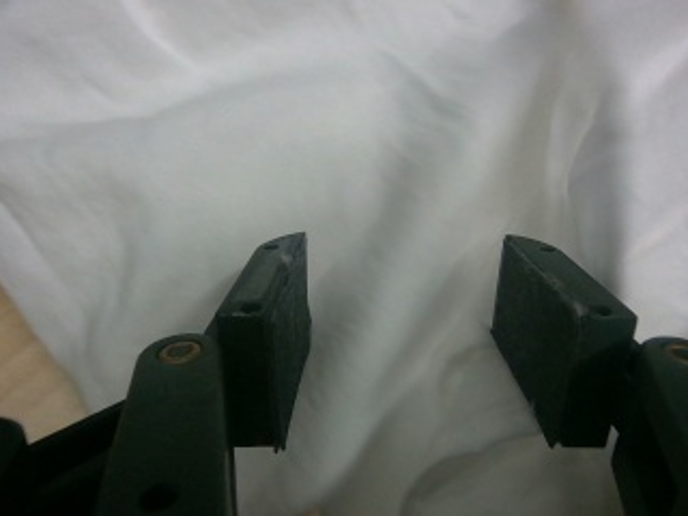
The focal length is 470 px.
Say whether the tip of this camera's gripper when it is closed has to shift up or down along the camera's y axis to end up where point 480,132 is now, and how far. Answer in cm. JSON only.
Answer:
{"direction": "up", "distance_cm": 5.3}

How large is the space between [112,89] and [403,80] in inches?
4.17

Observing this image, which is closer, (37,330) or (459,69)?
(37,330)

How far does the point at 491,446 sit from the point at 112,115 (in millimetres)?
164

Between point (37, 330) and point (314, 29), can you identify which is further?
point (314, 29)

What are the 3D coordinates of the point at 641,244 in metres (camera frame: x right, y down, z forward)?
(0.099, -0.005, 0.151)

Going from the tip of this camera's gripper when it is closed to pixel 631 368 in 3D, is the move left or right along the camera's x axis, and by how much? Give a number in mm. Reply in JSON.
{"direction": "right", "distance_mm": 31}

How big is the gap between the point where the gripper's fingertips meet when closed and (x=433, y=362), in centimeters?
3.5

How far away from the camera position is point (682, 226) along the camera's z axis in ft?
0.510

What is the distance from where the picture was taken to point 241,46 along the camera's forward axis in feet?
0.590

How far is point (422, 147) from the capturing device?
16.4cm

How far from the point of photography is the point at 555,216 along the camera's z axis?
6.24 inches

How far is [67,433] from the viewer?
0.215 feet

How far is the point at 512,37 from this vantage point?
0.189 meters

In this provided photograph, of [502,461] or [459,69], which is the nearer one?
[502,461]

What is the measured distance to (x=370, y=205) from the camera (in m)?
0.156

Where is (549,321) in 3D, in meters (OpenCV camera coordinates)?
(0.036, 0.011, 0.081)

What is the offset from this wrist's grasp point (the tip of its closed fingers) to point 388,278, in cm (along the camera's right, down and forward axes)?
(0.0, -0.1, 3.2)

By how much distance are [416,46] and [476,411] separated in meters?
0.140

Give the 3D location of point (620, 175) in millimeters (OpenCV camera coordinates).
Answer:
(97, -29, 160)

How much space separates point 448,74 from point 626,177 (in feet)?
0.248

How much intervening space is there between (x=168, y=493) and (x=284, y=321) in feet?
0.128

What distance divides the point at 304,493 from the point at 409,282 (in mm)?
67

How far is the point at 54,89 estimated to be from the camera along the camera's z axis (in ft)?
0.548

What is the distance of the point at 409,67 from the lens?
0.592 feet
